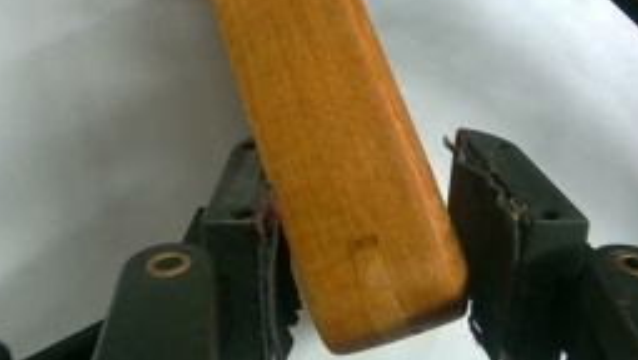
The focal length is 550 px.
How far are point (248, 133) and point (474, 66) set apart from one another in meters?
0.139

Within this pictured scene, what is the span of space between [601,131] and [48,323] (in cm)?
28.4

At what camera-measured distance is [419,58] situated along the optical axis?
0.846 feet

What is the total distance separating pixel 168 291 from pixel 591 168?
10.34 inches

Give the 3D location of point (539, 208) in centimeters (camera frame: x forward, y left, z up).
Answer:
(7.7, -3.1, -0.4)

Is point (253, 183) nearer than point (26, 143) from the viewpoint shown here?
Yes

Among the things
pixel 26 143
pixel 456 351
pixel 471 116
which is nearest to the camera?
pixel 26 143

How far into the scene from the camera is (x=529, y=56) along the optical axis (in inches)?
11.95

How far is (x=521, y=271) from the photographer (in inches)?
3.00

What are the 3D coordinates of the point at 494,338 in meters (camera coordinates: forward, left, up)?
(0.083, -0.027, -0.024)

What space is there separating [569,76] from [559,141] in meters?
0.059

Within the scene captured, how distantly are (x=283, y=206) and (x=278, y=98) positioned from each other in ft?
0.057

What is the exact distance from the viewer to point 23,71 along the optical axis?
6.53 inches

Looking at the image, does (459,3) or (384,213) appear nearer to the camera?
(384,213)

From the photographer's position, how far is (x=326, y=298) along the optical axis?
0.082m

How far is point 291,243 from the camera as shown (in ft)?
0.272

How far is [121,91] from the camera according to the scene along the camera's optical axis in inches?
7.00

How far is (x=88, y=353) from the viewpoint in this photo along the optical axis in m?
0.071

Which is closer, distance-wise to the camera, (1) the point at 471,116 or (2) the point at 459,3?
(1) the point at 471,116

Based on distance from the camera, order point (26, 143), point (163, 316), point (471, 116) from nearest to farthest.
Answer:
point (163, 316)
point (26, 143)
point (471, 116)

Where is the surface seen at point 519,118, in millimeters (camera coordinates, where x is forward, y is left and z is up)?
(271, -100, 31)

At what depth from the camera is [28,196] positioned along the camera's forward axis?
0.149 meters
